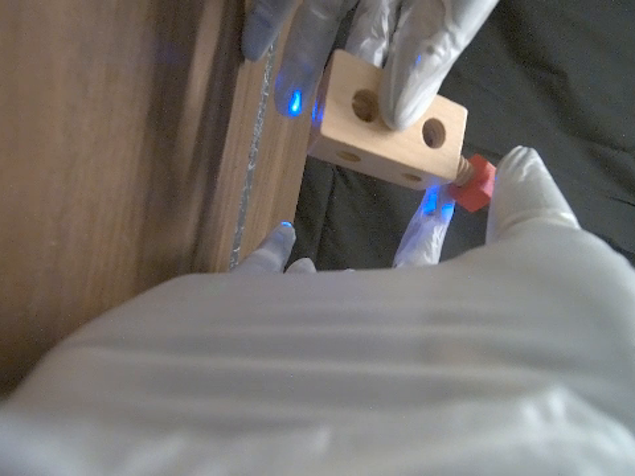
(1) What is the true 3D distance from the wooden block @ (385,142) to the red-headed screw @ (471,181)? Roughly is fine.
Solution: 0.05 meters
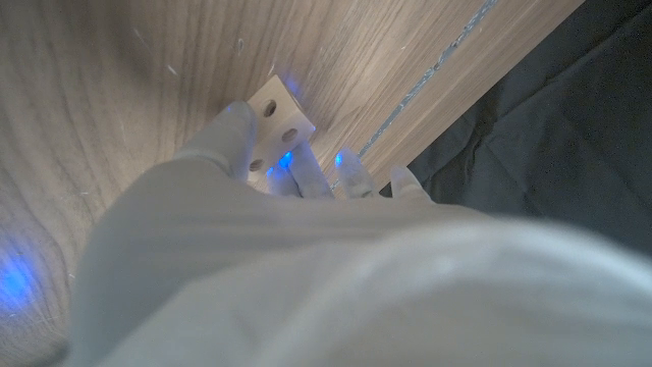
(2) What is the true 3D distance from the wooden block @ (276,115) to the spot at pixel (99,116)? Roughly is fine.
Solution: 0.09 meters
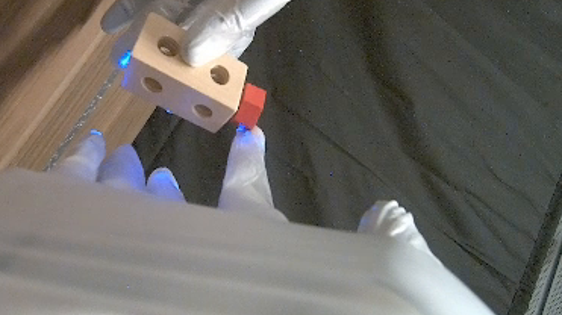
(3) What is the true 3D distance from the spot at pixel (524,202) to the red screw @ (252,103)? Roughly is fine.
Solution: 0.87 meters
